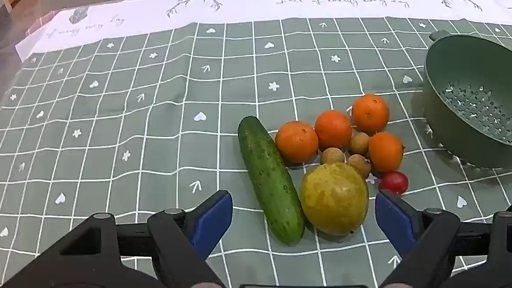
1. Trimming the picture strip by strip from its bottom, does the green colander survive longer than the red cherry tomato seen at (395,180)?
yes
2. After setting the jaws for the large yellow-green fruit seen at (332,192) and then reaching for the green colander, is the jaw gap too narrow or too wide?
too narrow
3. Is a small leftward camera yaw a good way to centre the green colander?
no
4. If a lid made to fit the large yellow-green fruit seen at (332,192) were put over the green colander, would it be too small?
yes
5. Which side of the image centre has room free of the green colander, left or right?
left
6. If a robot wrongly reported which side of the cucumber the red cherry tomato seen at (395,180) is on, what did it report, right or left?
left
